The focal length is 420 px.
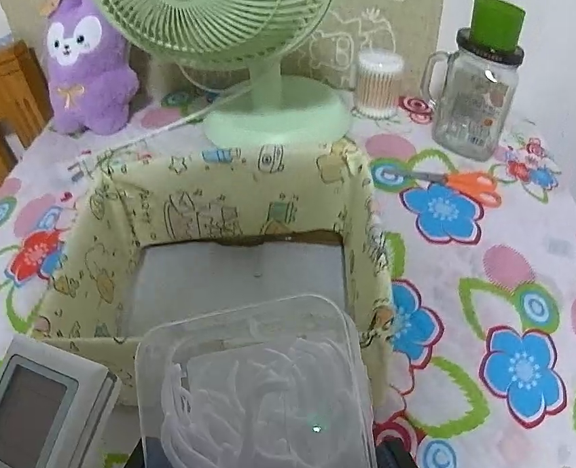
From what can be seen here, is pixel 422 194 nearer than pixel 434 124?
Yes

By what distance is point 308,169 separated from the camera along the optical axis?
11.81 inches

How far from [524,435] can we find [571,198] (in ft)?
1.019

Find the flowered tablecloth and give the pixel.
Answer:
[519,365]

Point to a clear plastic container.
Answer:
(268,466)

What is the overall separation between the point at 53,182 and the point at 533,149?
605 mm

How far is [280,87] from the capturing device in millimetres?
470

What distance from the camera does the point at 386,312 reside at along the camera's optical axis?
0.656 ft

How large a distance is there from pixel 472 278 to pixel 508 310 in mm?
41

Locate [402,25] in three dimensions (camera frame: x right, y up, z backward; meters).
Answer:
(0.146, 0.281, -0.487)

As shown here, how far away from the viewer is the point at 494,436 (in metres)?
0.243

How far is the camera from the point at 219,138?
471 millimetres

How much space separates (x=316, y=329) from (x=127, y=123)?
0.521 m

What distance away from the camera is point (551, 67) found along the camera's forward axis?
0.479 metres

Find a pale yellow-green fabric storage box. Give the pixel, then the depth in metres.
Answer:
(221, 195), 0.313 metres

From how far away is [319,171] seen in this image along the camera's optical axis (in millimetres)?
301

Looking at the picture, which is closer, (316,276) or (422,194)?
(316,276)

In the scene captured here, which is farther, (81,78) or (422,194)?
(81,78)

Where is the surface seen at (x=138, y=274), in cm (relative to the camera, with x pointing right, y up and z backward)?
(-12.4, -3.0, -33.2)

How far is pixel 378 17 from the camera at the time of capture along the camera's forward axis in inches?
19.08
